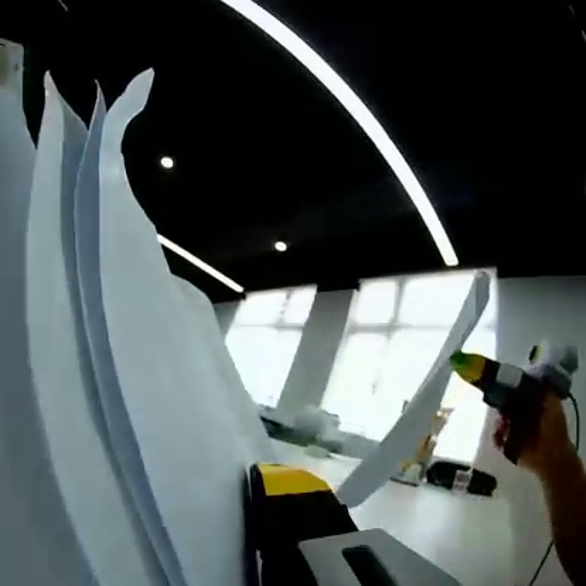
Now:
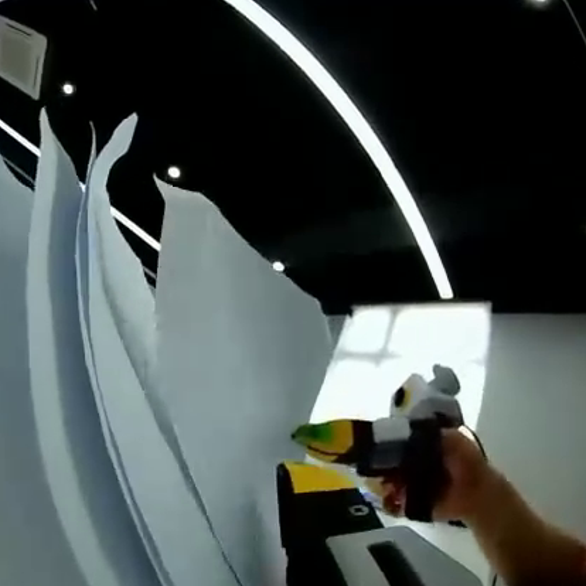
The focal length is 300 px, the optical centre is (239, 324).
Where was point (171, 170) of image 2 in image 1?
[164, 160]
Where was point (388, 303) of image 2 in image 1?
[394, 274]
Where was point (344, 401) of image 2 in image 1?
[359, 376]
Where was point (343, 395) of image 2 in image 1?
[357, 370]
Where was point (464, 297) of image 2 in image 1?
[470, 264]
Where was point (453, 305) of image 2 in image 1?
[459, 272]
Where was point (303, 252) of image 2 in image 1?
[303, 230]
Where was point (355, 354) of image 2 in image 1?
[366, 327]
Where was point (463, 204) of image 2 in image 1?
[461, 170]
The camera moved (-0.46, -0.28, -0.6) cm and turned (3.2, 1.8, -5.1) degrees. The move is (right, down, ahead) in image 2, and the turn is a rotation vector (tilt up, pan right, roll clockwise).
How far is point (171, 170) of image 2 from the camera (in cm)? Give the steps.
In image 1: (164, 160)
Lens distortion: too large to triangulate
Depth by eye ~ 262.6 cm
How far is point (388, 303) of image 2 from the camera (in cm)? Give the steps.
In image 1: (394, 274)
Lens distortion: too large to triangulate
Depth by eye ~ 316.8 cm
